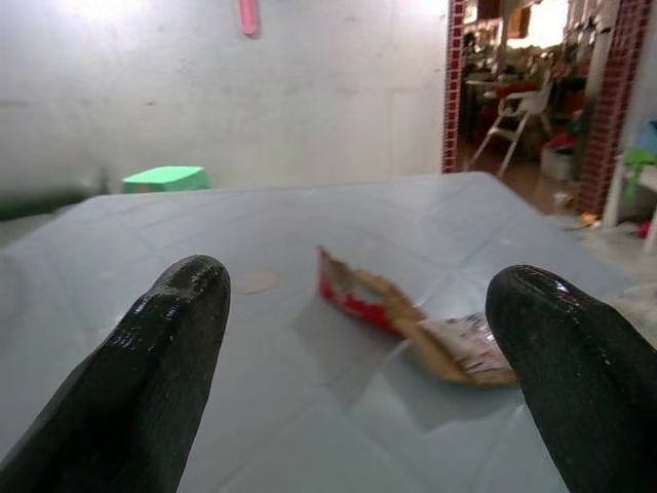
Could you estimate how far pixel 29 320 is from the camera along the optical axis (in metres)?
0.405

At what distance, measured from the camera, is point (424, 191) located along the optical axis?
802 millimetres

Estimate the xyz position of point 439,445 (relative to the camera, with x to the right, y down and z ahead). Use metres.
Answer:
(0.066, 0.118, 0.249)

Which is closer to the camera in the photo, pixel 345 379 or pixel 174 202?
pixel 345 379

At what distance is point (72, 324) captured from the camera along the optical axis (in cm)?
39.6

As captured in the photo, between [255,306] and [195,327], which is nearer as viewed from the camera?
[195,327]

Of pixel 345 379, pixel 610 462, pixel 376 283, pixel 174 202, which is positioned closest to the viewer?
pixel 610 462

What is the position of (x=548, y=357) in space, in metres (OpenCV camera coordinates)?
(0.042, 0.021, 0.079)

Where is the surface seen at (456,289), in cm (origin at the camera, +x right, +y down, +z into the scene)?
(12.6, 4.2, 41.6)

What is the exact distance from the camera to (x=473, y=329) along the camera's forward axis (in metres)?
0.337

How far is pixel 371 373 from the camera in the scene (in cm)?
31.0

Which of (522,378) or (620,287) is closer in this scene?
(522,378)

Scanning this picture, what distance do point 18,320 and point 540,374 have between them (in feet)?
1.563

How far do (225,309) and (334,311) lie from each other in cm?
29.3

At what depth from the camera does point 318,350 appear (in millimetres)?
338

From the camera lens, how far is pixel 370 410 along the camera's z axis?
277 mm

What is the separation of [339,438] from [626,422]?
221 millimetres

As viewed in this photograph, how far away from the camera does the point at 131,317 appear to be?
0.071m

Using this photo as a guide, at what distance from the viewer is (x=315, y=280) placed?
44.5cm

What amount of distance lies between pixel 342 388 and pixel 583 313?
243 millimetres

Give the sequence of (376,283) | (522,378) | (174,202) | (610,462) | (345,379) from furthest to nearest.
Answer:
1. (174,202)
2. (376,283)
3. (345,379)
4. (522,378)
5. (610,462)

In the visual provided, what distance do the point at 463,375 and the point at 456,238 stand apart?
270mm
